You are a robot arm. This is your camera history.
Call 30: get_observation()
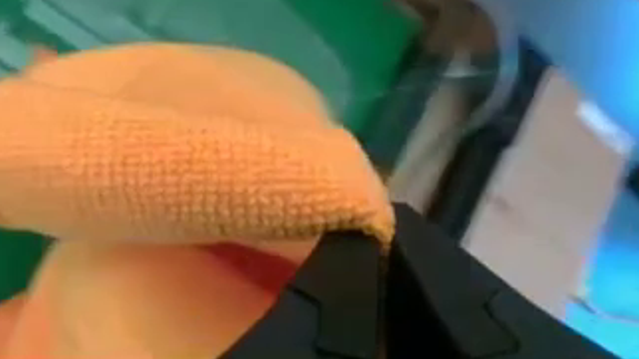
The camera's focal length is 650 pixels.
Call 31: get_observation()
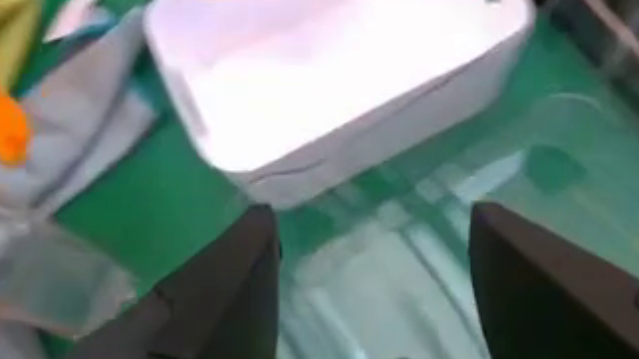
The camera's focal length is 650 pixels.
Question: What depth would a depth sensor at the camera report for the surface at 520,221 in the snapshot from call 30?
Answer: 385 mm

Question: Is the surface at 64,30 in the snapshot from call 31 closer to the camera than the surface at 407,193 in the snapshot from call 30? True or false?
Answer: False

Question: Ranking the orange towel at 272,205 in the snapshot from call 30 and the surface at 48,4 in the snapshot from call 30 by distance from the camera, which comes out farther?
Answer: The surface at 48,4 in the snapshot from call 30

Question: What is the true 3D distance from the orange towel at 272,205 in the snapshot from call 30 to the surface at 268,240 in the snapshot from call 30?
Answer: 8 mm

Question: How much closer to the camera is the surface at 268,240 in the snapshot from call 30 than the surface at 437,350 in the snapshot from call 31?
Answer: 263 mm

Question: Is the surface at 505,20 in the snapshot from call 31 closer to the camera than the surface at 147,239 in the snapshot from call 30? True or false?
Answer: False

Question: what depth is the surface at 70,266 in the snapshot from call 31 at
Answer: 302 mm

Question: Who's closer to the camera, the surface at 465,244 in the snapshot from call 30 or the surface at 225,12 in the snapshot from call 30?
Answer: The surface at 225,12 in the snapshot from call 30

